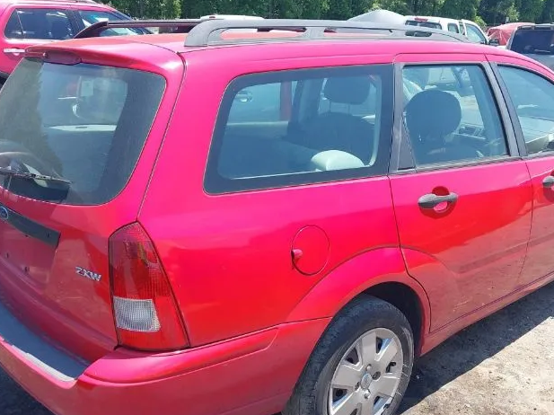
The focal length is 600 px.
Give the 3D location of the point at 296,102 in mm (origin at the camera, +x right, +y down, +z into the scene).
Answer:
(84, -433, 2534)

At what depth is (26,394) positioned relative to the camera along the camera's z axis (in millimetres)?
3132

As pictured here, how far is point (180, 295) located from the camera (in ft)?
6.72

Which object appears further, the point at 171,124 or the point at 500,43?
the point at 500,43

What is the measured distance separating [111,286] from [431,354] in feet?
7.22

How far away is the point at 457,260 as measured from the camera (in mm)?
2938

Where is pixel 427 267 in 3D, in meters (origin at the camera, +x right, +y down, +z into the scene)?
(0.71, 0.28, 2.78)

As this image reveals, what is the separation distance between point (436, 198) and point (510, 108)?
3.13 feet

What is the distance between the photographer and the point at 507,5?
152 ft

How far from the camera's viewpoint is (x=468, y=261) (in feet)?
9.85

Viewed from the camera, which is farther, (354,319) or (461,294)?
(461,294)

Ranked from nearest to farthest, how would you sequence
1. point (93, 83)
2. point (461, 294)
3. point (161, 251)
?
1. point (161, 251)
2. point (93, 83)
3. point (461, 294)

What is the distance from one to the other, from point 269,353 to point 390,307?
687mm

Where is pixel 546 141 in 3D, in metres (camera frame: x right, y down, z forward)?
(1.62, -0.40, 3.57)

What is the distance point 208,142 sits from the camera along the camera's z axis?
2.18 m

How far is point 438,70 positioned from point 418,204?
2.58 feet

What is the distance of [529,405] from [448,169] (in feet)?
4.38

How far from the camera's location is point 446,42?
3.20 m

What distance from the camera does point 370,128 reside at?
8.83ft

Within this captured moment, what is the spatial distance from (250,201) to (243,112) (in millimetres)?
342

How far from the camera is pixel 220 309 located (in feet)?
6.96

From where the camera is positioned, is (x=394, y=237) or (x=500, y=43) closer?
(x=394, y=237)

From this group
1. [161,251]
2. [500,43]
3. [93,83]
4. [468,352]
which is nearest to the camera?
[161,251]
